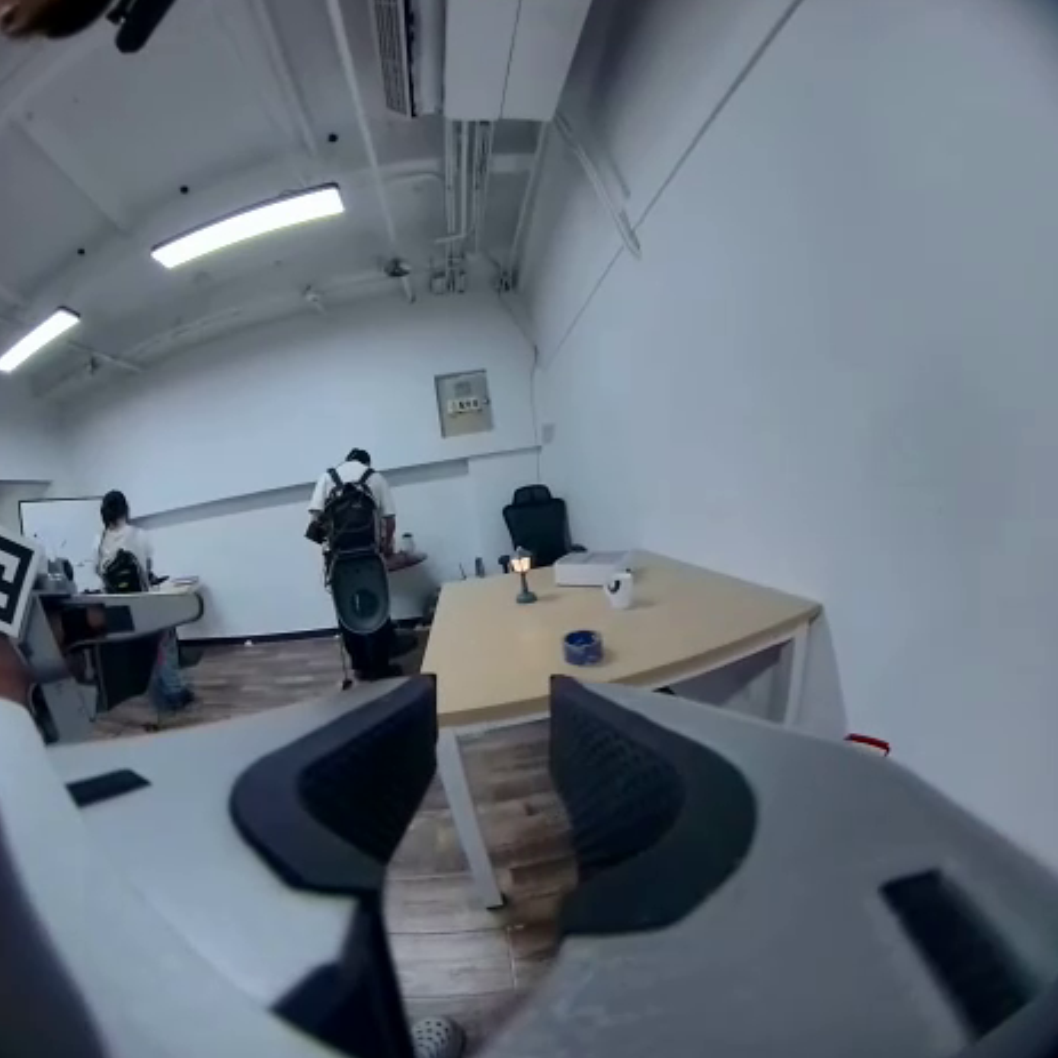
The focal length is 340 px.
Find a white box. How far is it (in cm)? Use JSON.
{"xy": [581, 570], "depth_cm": 122.5}
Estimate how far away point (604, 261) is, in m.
1.436
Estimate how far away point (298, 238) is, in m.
2.076
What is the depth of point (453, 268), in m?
2.571
